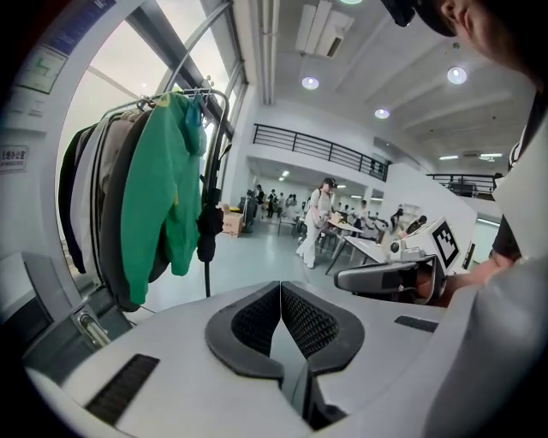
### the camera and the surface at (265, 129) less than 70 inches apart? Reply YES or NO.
NO

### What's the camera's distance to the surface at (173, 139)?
Somewhere near 262 millimetres.

